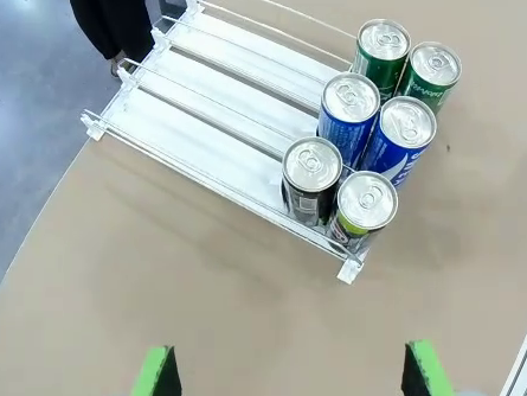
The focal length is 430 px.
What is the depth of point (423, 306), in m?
0.452
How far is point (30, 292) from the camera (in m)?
0.454
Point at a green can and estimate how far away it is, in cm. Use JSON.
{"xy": [383, 40], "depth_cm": 37.8}
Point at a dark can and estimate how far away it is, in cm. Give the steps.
Pixel: (312, 163)
Edges: (283, 173), (334, 186)
Size in pixels = sqrt((334 - 283)^2 + (186 - 173)^2) = 53 px
Actual size: about 4.5 cm
Distance = focal length * actual size / size in pixels = 430 * 4.5 / 53 = 36.5 cm
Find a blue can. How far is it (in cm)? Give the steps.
Pixel: (406, 126)
Edges: (376, 127), (423, 151)
Size in pixels = sqrt((423 - 376)^2 + (151 - 127)^2) = 53 px
Actual size: about 4.6 cm
Distance = focal length * actual size / size in pixels = 430 * 4.6 / 53 = 37.3 cm
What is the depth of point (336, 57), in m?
0.535
